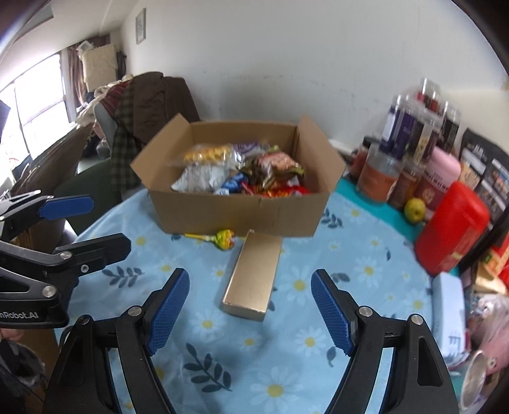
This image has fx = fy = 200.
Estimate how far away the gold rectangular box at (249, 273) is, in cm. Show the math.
Actual span ≈ 4.5 cm
Edges: (233, 269), (274, 280)
Span in pixels = √((274 - 233)² + (280 - 269)²) = 42 px
Distance = focal length · actual span / span in pixels = 200 · 4.5 / 42 = 21.4 cm
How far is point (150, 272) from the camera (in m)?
0.232
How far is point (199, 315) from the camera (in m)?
0.199
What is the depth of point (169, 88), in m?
0.688
